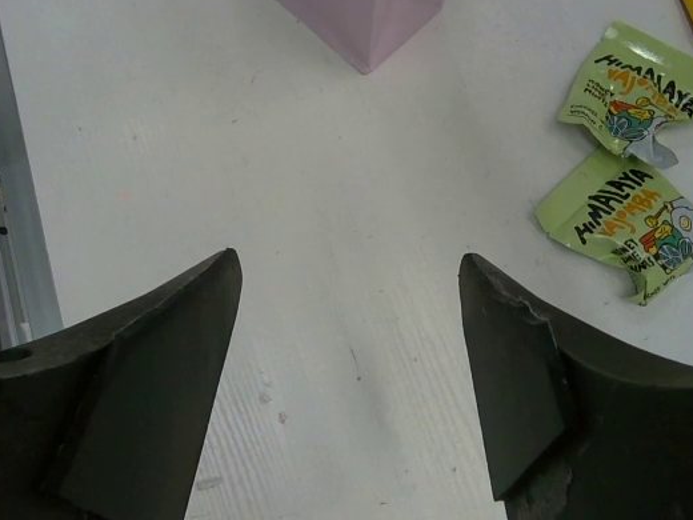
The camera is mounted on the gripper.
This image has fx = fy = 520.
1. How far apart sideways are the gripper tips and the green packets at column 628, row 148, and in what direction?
17.1 cm right
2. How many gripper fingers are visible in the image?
Two gripper fingers.
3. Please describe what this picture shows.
The picture shows a scuffed white surface viewed between two dark gripper fingers, with green Himalaya packets on the right and part of a pink object at the top.
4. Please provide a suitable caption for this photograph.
A robotic gripper is poised above a worn white surface with snack-style packets and a pink object nearby.
